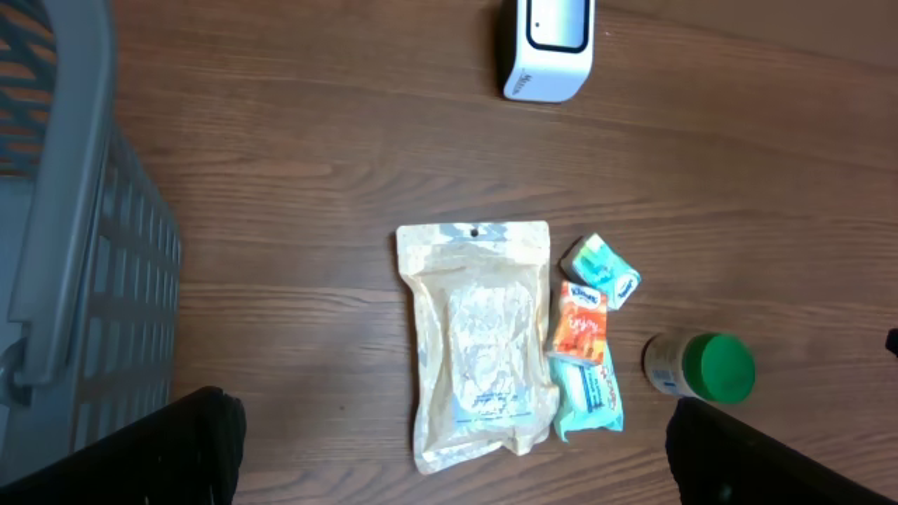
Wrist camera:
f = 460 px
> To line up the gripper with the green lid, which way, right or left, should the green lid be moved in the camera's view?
left
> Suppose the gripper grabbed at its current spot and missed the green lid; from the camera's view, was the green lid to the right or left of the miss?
right
